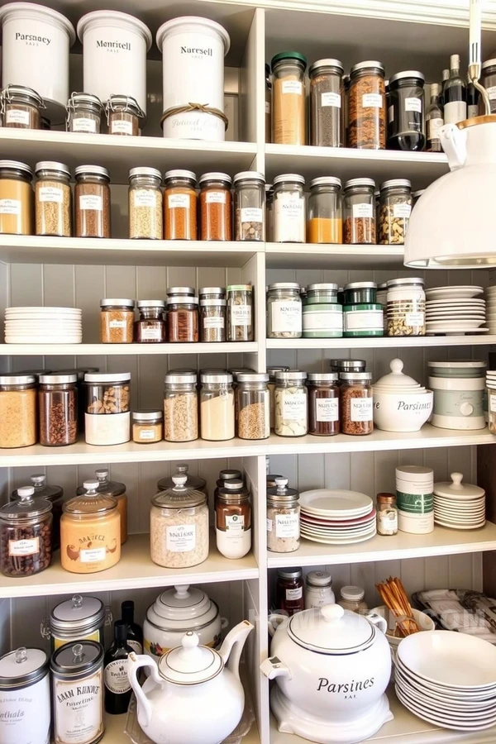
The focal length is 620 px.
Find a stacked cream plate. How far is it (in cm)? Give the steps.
Position in the image: (43, 326)
Edges: (5, 325), (82, 326)
Size in pixels = sqrt((82 - 5)^2 + (326 - 325)^2) = 77 px
Actual size ≈ 16.8 cm
Depth = focal length * actual size / size in pixels = 620 * 16.8 / 77 = 135.3 cm
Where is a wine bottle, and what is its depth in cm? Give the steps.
Position in the image: (117, 672)
Edges: (116, 715), (119, 620)
Size in pixels = sqrt((119 - 116)^2 + (715 - 620)^2) = 95 px
Actual size ≈ 22.2 cm
Depth = focal length * actual size / size in pixels = 620 * 22.2 / 95 = 144.9 cm
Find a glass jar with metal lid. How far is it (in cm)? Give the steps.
Position in the image: (178, 526)
Edges: (178, 567), (180, 475)
Size in pixels = sqrt((180 - 178)^2 + (567 - 475)^2) = 92 px
Actual size ≈ 20.8 cm
Depth = focal length * actual size / size in pixels = 620 * 20.8 / 92 = 140.2 cm
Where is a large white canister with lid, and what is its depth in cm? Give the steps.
Position in the image: (193, 75)
Edges: (191, 16), (196, 138)
Size in pixels = sqrt((196 - 191)^2 + (138 - 16)^2) = 122 px
Actual size ≈ 27.0 cm
Depth = focal length * actual size / size in pixels = 620 * 27.0 / 122 = 137.2 cm
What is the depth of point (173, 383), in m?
1.404
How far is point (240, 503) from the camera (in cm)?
143.4
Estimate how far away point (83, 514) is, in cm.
137.3
